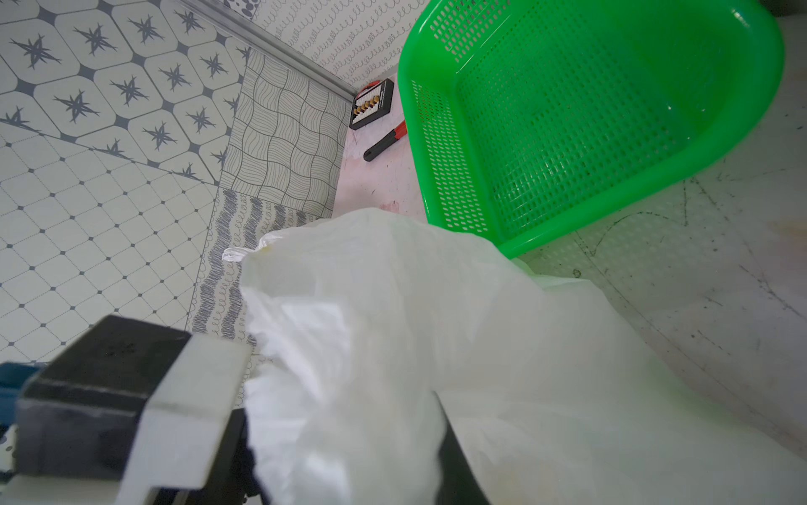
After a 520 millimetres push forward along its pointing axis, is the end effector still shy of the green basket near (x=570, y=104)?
nope

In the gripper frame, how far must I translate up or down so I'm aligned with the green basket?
80 millimetres up

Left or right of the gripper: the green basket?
right

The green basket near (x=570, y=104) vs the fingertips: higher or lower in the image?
higher

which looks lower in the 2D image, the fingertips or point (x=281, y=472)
point (x=281, y=472)

